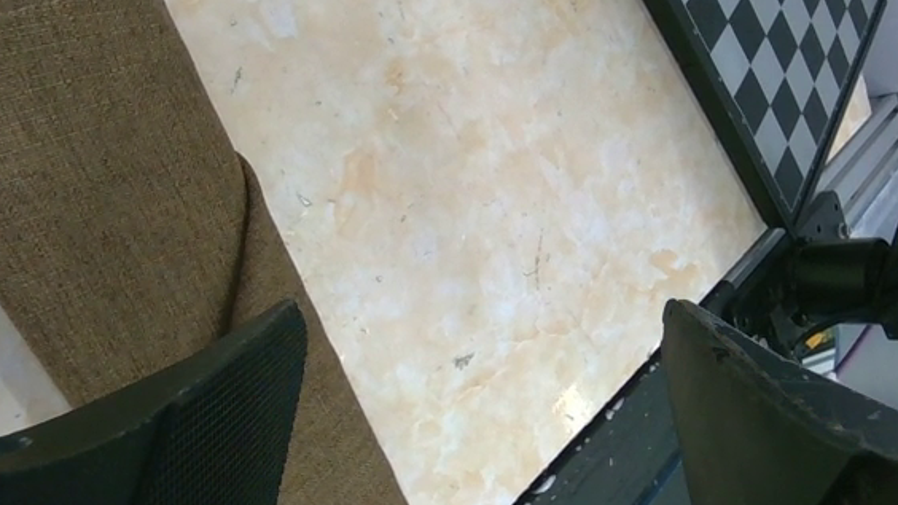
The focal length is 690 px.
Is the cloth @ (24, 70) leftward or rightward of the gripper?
left
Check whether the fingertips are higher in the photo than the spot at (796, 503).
yes
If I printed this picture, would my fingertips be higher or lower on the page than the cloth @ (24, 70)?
lower
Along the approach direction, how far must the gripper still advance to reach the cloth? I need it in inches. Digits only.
2.9
